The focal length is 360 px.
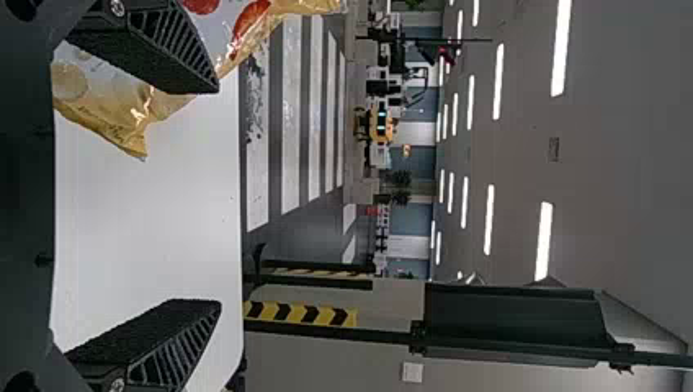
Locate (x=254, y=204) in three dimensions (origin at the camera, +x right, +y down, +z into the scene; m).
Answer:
(-0.709, 0.076, 2.573)

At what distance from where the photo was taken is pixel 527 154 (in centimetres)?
462.1

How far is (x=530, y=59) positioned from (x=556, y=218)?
2.254m

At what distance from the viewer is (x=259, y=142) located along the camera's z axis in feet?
8.589

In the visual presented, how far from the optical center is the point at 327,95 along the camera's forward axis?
15.995ft

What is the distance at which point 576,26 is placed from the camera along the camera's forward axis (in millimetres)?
3459

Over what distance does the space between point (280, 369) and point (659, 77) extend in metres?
3.163

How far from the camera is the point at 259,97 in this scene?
101.59 inches

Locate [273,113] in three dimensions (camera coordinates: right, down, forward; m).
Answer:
(-0.633, -0.656, 2.872)

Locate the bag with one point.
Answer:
(98, 102)

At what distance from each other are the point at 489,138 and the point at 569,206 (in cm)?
336.9

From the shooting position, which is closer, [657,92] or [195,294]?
[195,294]

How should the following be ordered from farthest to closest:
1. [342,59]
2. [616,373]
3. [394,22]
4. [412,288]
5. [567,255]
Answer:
[394,22] > [342,59] > [567,255] > [412,288] > [616,373]

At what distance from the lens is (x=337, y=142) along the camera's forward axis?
5.773m

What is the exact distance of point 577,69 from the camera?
133.46 inches

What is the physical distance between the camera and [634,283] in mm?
2446

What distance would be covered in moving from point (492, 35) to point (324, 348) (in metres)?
6.386

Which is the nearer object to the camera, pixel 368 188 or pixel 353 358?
pixel 353 358
